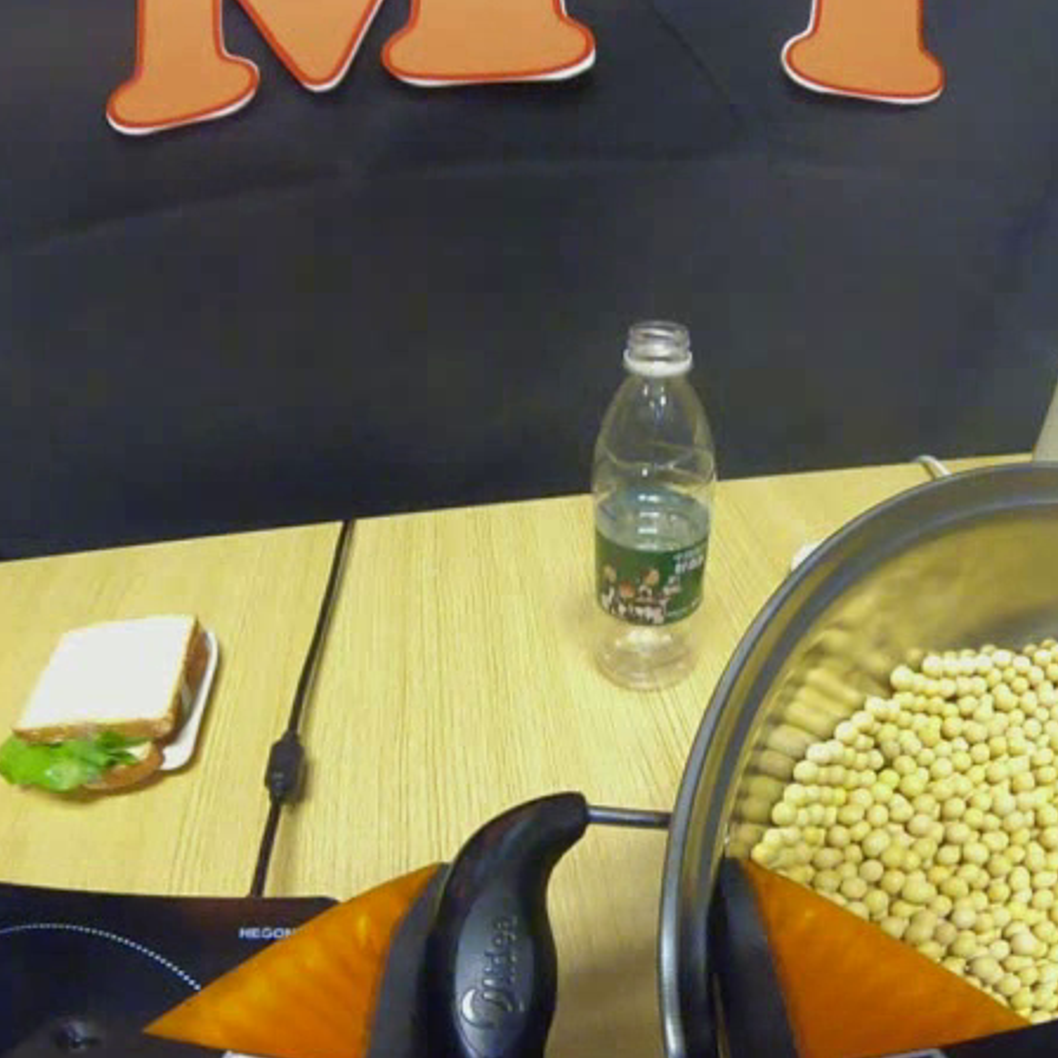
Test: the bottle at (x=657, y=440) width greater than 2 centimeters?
Yes
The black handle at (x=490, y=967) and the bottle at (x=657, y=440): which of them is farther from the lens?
bottle
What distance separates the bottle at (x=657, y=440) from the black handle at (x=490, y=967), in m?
0.279
